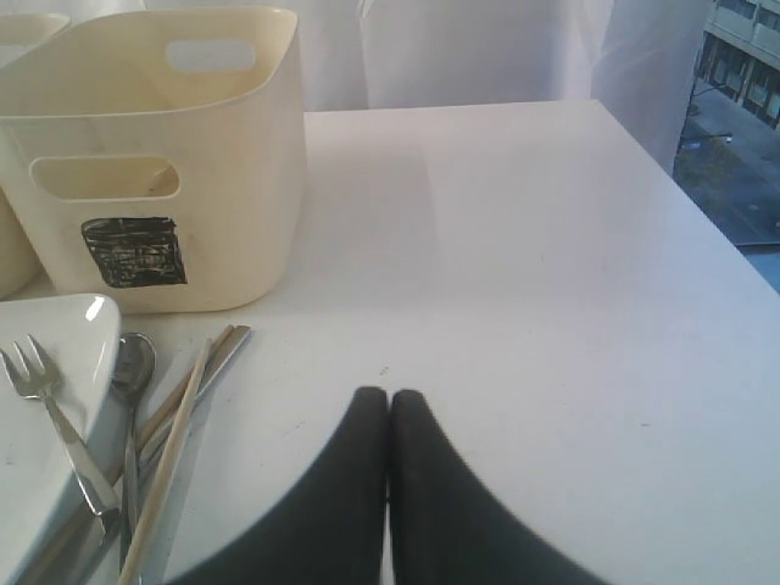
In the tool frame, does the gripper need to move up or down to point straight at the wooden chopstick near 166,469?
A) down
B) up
A) down
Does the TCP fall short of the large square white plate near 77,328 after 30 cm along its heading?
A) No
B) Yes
A) No
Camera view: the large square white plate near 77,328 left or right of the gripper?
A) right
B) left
B) left
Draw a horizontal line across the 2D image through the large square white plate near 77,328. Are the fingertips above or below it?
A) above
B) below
B) below
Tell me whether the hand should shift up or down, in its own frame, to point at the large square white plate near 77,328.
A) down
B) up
A) down
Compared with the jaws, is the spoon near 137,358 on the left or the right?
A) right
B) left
B) left
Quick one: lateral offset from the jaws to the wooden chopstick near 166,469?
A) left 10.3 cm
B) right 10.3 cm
A) left 10.3 cm
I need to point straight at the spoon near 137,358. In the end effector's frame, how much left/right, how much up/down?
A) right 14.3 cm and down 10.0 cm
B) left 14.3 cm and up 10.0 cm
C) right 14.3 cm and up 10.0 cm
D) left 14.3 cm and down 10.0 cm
D) left 14.3 cm and down 10.0 cm
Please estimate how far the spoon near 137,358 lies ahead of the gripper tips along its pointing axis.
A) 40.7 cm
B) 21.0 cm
B) 21.0 cm
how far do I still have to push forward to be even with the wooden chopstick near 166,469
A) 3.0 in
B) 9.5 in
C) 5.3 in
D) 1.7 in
C) 5.3 in
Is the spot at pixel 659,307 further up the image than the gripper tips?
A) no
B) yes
B) yes
